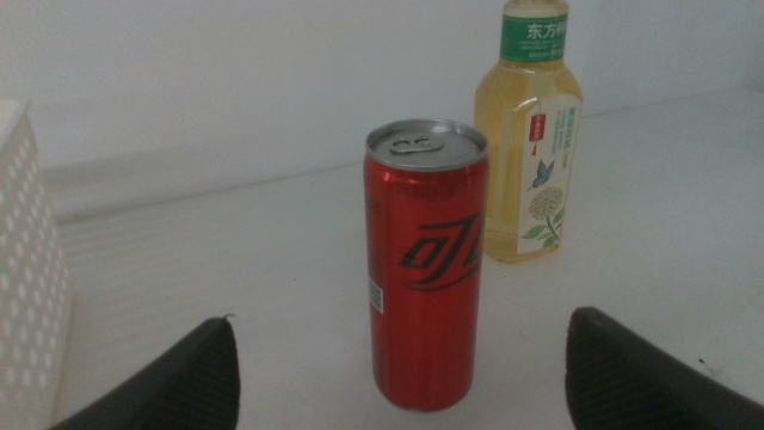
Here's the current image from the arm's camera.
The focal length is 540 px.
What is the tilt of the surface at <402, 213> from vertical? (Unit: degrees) 2 degrees
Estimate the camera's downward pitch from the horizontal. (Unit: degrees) 30 degrees
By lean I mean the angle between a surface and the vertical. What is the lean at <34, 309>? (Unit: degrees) 7 degrees
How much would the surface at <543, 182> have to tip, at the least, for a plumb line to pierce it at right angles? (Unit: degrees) 90 degrees
